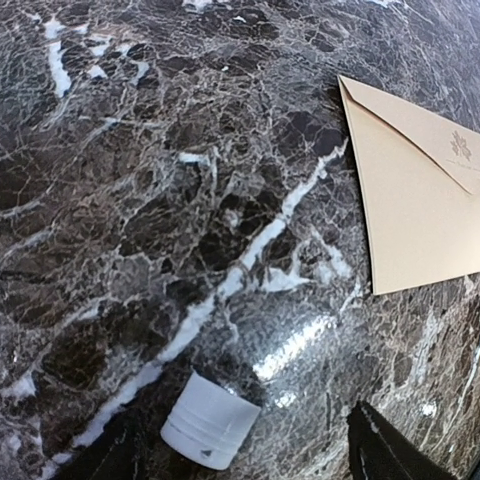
[request] If the photo is flipped horizontally, on which side of the small white cap @ (207,414) would the envelope appear: right or left?
[reply] Left.
[request] From the camera's view, which side of the gripper, right or left, is opposite the side the envelope is on?
[reply] Left.
[request] Would `dist(the small white cap @ (207,414)) > dist(the envelope)` evaluate to true, with dist measured from the camera?
[reply] No.
[request] With a gradient filter shading the lower part of the frame, which of the envelope or the small white cap @ (207,414) receives heavier shading?
[reply] The small white cap.
[request] Counting pixel rows from the top of the image, which of the small white cap @ (207,414) or the envelope has the higher row index?
[reply] The small white cap.
